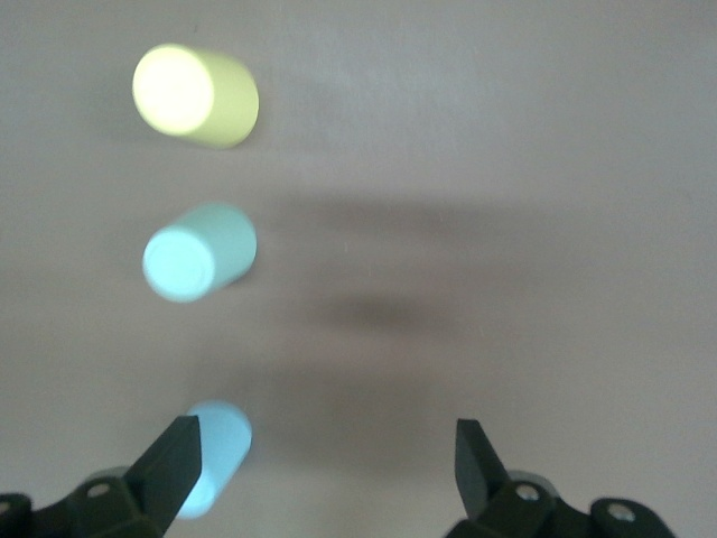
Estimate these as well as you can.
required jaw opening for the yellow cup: 6.4 cm
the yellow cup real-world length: 10.0 cm
